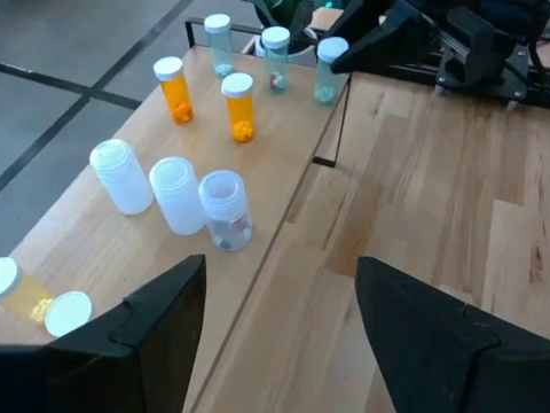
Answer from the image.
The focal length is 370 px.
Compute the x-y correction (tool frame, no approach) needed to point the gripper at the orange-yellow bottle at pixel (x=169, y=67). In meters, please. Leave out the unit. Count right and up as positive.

-0.089, 0.062

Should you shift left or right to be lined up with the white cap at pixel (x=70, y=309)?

left

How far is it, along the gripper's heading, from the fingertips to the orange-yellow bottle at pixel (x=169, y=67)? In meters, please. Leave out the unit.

0.265

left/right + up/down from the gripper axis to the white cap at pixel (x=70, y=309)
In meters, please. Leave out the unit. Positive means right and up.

-0.114, -0.068

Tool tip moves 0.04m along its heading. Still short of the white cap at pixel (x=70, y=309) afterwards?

Yes.

